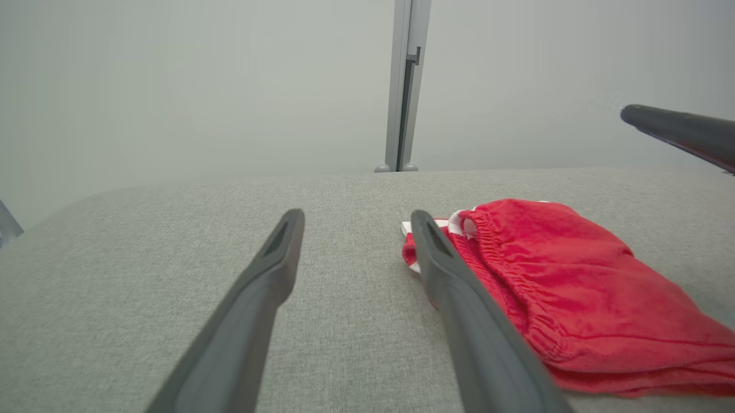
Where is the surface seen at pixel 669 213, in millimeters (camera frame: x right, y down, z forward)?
(357, 17, 309)

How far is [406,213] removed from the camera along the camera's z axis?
0.993ft

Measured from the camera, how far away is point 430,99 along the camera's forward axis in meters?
0.622

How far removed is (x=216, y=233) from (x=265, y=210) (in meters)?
0.055

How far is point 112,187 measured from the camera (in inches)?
26.22

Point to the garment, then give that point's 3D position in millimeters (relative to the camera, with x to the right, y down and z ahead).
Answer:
(568,286), at (131, 57, 176)

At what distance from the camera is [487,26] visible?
1.803 feet

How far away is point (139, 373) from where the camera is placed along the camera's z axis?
0.536ft

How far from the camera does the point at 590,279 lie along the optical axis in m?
0.174

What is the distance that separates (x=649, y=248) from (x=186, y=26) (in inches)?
29.72

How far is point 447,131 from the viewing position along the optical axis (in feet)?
2.182

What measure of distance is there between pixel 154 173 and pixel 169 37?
12.44 inches

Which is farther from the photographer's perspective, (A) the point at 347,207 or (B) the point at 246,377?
(A) the point at 347,207

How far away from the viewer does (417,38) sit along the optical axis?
55.8 cm

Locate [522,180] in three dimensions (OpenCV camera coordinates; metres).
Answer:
(0.215, -0.024, 0.380)

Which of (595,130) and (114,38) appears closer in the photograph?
(114,38)

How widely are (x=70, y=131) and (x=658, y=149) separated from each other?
145.5cm

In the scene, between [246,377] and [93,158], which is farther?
[93,158]
